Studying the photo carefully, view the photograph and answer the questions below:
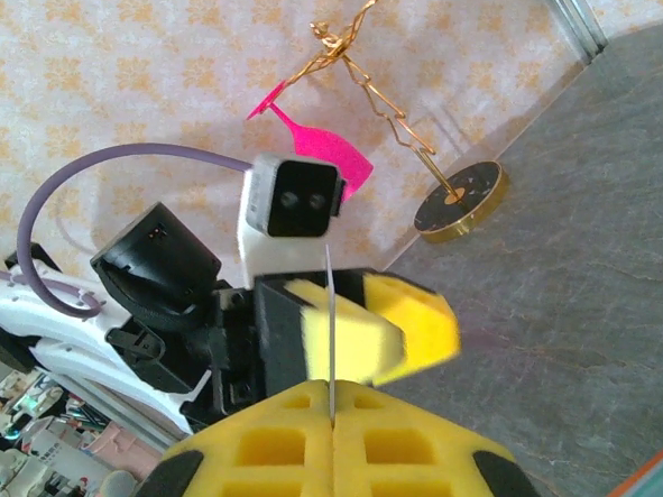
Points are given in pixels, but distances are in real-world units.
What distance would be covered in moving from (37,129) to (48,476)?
2.904 feet

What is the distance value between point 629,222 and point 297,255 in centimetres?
34.0

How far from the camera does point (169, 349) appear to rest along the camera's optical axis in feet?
1.026

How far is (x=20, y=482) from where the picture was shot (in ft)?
3.481

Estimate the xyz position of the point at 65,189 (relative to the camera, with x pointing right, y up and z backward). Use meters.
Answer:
(-0.400, 0.090, -0.658)

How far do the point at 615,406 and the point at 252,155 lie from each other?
57.6cm

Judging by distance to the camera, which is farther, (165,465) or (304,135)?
(304,135)

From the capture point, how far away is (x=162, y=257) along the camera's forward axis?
0.262m

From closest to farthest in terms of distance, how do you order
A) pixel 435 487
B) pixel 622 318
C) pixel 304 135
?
pixel 435 487, pixel 622 318, pixel 304 135

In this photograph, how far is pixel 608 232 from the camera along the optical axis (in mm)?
413

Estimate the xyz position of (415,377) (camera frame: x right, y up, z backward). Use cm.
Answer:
(8.9, -13.6, -46.4)

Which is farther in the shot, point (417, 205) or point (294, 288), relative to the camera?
point (417, 205)

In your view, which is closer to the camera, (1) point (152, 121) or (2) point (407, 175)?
(1) point (152, 121)

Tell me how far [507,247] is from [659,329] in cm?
20.8

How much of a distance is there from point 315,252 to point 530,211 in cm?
38.2

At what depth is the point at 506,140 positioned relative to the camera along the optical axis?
78.2cm

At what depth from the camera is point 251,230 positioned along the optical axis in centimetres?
23.4

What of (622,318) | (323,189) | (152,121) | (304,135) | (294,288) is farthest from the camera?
(152,121)

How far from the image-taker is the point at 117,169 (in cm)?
66.6

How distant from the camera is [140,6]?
62.1 centimetres

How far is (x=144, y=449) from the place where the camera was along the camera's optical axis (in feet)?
2.538

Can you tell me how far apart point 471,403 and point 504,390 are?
0.032 m

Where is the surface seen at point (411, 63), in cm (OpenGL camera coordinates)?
(13.3, 30.9, -72.0)
